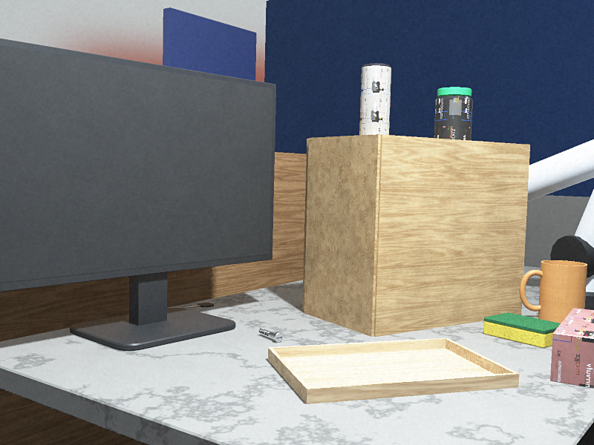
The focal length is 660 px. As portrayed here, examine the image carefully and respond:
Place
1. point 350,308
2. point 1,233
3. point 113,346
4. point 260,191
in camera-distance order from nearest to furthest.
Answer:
point 1,233, point 113,346, point 350,308, point 260,191

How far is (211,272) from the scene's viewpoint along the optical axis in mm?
1612

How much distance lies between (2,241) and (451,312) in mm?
714

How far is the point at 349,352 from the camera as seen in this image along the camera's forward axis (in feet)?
3.05

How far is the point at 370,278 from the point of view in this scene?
104.5 centimetres

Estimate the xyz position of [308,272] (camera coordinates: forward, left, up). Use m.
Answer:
(1.191, -0.021, -0.090)

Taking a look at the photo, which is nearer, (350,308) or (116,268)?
(116,268)

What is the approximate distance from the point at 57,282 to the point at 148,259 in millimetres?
153

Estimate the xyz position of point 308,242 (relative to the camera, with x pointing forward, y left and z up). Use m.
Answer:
(1.189, -0.021, -0.037)

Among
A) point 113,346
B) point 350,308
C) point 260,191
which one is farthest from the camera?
point 260,191

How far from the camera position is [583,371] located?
820mm

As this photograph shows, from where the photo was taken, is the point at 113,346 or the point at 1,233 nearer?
the point at 1,233

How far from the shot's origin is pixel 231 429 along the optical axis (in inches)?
25.91

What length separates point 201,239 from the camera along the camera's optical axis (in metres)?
1.11

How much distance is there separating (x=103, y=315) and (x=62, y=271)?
0.45m

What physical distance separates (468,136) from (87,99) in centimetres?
67.9

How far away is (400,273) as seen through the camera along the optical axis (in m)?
1.06

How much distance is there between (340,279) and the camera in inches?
43.73

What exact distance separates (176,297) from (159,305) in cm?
46.1

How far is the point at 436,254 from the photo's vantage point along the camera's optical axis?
43.44 inches

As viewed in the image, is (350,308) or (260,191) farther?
(260,191)

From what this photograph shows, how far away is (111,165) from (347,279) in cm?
41.6

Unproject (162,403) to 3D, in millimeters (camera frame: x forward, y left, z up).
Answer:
(726, 147, -198)
